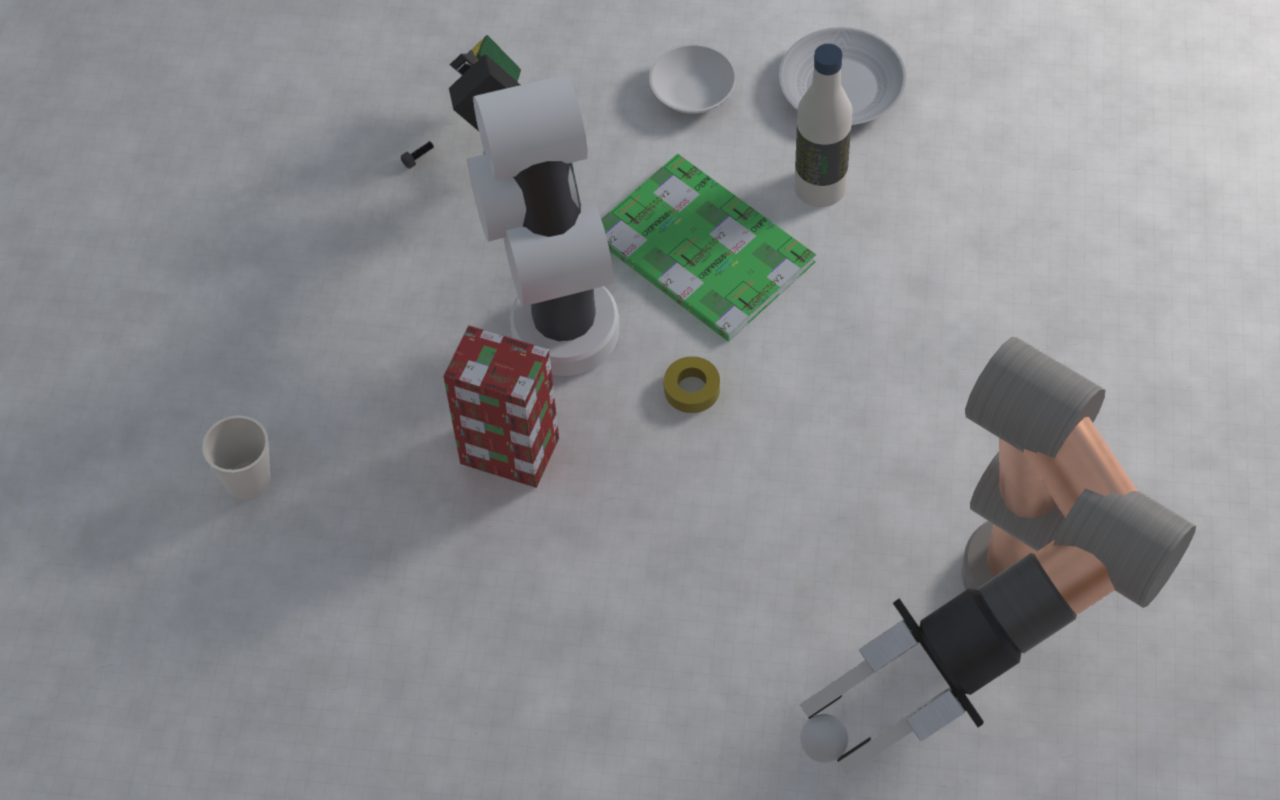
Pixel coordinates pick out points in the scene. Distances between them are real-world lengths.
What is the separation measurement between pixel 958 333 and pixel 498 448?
0.53 meters

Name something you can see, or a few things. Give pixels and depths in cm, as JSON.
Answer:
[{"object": "bowl", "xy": [693, 78], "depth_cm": 270.7}, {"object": "plate", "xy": [861, 70], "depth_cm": 270.6}]

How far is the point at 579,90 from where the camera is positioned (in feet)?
8.88

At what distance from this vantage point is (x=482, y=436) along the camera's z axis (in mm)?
2369

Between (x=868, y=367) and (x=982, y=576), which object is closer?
(x=982, y=576)

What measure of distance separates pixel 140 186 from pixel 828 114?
807 mm

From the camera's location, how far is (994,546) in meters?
2.27

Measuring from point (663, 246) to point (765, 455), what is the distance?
0.29 m

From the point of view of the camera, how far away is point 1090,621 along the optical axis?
2.32m

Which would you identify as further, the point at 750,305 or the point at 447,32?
the point at 447,32

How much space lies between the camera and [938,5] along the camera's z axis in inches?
108.70

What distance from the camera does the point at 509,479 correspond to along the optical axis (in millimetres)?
2428

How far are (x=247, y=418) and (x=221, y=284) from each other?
0.25 meters

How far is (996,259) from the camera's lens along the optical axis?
2.56m

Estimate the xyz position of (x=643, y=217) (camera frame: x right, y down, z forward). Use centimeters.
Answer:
(0.4, -20.7, 258.8)

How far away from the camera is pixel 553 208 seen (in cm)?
234.6

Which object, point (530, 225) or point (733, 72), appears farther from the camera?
point (733, 72)

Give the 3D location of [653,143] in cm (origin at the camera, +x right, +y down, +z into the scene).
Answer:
(1.6, -29.9, 266.3)
